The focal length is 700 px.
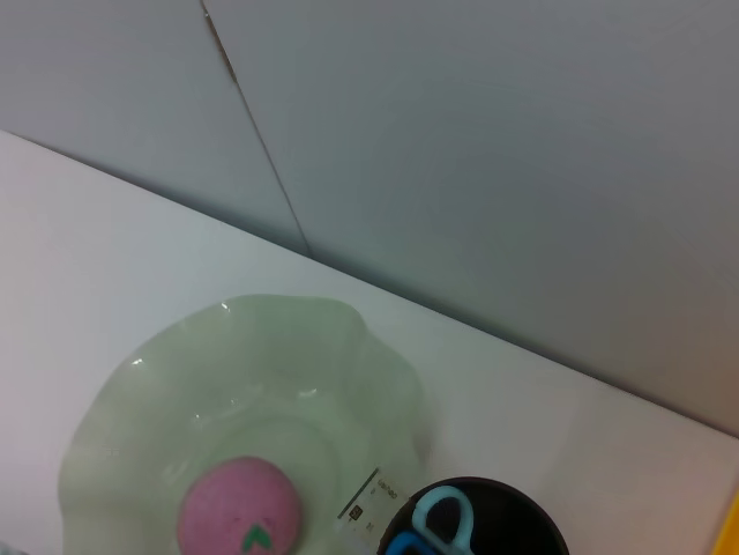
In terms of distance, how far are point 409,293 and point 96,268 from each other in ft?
0.860

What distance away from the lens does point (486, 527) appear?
0.309 metres

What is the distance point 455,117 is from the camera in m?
0.333

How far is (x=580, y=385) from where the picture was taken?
17.34 inches

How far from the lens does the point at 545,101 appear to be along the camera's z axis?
0.968 feet

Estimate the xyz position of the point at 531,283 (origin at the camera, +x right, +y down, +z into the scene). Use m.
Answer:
(0.090, 0.002, 0.409)

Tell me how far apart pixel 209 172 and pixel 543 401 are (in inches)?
11.79

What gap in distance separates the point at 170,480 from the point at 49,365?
0.503 feet

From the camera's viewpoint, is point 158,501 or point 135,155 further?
point 135,155

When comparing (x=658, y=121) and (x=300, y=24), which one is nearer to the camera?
(x=658, y=121)

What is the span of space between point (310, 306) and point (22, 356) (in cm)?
24.6

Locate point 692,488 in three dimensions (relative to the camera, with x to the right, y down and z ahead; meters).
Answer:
(0.175, 0.116, 0.394)

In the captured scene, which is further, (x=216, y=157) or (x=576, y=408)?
(x=216, y=157)

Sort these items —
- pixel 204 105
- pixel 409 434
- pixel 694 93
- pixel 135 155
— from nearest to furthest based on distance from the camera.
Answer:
pixel 694 93, pixel 409 434, pixel 204 105, pixel 135 155

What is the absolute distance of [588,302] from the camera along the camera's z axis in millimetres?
392

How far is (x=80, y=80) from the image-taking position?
0.535 meters

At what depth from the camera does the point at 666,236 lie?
31.7cm

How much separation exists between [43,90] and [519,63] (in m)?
0.457

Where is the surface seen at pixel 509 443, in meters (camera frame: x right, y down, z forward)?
(0.080, 0.100, 0.427)

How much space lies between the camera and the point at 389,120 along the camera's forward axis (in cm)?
36.3

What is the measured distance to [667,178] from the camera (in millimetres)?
291

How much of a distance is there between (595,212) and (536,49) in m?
0.089

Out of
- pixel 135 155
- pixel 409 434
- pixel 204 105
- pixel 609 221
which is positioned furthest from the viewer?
pixel 135 155
